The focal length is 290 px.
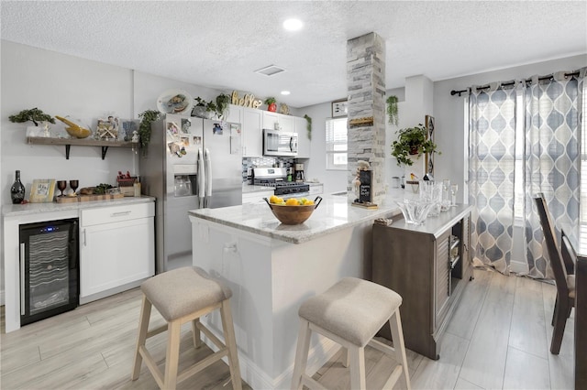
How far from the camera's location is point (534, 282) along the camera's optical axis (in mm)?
3285

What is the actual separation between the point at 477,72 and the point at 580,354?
3.32m

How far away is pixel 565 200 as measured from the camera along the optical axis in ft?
10.5

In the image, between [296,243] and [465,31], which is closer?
[296,243]

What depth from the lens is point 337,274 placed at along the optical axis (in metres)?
2.05

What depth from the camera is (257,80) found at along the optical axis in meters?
4.05

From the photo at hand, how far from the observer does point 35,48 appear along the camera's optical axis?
2.96 meters

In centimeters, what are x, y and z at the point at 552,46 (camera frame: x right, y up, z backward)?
(259, 149, -295)

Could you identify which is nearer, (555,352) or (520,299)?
(555,352)

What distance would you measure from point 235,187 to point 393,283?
241 centimetres

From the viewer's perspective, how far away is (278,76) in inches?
153

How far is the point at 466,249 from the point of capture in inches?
116

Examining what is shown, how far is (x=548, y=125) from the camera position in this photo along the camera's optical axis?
10.7 feet

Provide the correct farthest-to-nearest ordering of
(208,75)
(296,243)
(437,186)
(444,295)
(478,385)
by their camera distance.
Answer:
1. (208,75)
2. (437,186)
3. (444,295)
4. (478,385)
5. (296,243)

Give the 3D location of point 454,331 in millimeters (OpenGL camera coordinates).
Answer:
(1261, -1074, -2305)

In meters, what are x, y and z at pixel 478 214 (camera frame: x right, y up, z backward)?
(2.37, -0.25, -3.77)

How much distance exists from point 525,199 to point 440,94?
66.6 inches

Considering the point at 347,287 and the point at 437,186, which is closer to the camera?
the point at 347,287

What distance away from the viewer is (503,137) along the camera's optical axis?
11.6ft

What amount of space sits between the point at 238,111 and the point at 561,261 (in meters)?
3.98

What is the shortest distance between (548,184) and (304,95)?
349 centimetres

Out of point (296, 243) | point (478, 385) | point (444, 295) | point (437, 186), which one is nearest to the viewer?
point (296, 243)

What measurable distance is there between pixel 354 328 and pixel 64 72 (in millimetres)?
3792
